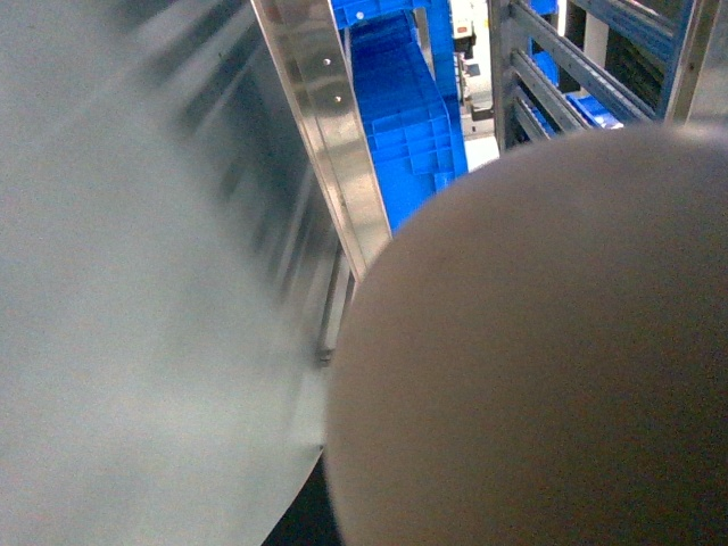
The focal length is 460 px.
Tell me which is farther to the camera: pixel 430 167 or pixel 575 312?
pixel 430 167

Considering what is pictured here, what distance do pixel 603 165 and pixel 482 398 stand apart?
45mm

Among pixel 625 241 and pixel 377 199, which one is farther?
pixel 377 199

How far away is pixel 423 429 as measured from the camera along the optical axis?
72mm

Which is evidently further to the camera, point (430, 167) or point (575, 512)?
point (430, 167)

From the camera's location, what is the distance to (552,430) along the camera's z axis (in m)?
0.063

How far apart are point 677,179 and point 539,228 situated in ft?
0.074

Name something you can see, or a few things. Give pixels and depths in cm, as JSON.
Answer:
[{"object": "shelf rail", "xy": [324, 126], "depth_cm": 75.7}]

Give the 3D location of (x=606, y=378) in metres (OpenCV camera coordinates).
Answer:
(0.031, 0.013, 0.062)

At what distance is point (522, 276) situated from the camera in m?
0.071

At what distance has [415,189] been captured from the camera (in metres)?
0.925

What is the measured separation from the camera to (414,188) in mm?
922

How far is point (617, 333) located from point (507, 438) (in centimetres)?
2.1

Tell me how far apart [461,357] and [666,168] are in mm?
45

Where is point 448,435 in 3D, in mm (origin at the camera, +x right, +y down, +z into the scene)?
(11, 23, 69)

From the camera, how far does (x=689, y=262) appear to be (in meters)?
0.064

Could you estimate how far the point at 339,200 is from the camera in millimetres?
850

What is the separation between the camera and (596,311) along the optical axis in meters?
0.065
